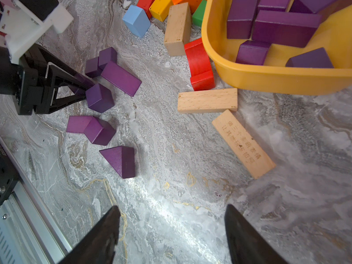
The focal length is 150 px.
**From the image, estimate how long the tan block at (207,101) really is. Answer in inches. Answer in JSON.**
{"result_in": 2.9}

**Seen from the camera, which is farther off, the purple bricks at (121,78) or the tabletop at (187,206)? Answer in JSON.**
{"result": "purple bricks"}

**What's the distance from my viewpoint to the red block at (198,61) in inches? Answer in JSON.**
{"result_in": 8.0}

